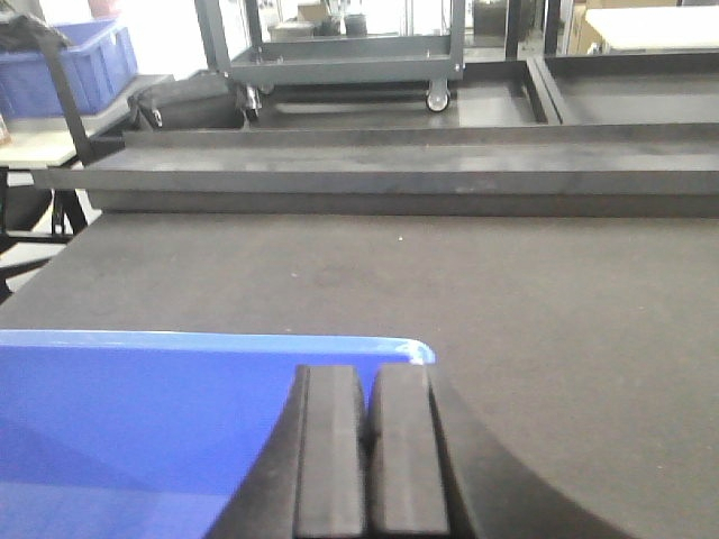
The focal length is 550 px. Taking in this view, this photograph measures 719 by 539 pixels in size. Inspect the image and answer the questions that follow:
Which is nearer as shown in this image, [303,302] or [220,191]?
[303,302]

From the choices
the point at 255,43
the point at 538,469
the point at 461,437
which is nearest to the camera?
the point at 461,437

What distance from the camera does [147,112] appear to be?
155.5 cm

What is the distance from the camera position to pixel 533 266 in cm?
79.1

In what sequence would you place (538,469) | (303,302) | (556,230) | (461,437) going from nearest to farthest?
1. (461,437)
2. (538,469)
3. (303,302)
4. (556,230)

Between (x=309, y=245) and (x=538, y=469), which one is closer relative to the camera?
(x=538, y=469)

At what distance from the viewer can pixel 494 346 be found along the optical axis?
65.6cm

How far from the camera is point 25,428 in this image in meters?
0.481

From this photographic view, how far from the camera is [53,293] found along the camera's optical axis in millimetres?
833

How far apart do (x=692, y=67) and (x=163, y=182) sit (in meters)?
1.629

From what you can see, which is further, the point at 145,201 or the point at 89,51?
the point at 89,51

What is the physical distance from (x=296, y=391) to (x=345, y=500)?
3.0 centimetres

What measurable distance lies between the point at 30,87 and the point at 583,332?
5.377 feet

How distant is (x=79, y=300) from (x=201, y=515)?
462 mm

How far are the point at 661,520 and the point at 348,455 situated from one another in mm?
494

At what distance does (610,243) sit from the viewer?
0.831 m

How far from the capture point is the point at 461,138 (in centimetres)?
114.1

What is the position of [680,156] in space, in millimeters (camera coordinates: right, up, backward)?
(568, 168, -992)

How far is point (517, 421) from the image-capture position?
55.9 centimetres

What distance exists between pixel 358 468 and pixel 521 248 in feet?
2.594

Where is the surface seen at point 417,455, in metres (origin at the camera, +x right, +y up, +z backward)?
(0.009, -0.031, -0.083)

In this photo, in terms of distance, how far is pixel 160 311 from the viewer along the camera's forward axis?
0.776 m

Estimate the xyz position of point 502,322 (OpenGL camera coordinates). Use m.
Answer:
(0.178, -0.089, -0.691)
